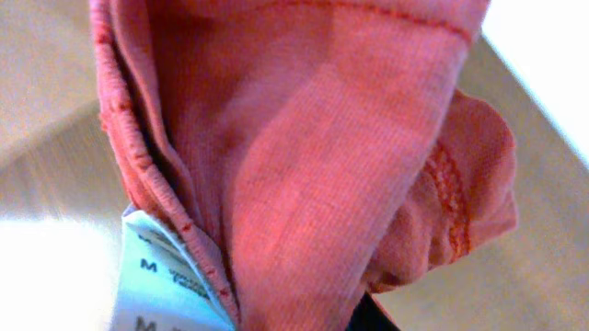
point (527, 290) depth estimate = 34.4 cm.
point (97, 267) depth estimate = 37.9 cm.
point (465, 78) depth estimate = 39.5 cm.
